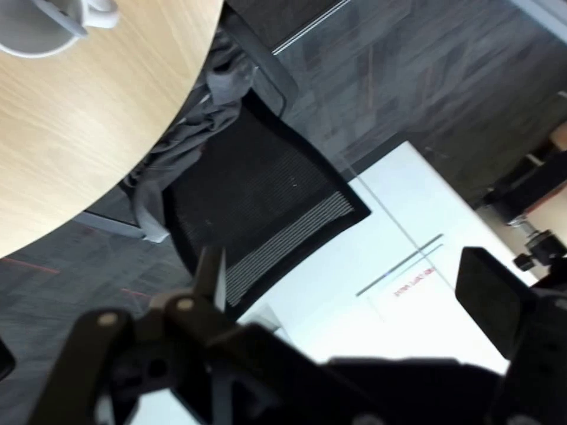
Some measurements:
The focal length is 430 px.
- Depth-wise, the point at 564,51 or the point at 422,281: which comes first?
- the point at 422,281
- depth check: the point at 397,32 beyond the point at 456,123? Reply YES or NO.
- NO
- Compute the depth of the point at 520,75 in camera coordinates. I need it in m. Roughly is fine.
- 4.1 m
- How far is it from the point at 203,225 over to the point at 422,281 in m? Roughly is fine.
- 2.7 m
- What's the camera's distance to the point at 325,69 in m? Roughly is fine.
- 2.3 m
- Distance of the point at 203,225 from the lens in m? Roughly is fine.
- 1.2 m
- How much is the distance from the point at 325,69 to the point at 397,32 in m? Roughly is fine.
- 0.5 m
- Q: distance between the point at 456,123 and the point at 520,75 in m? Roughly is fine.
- 0.7 m
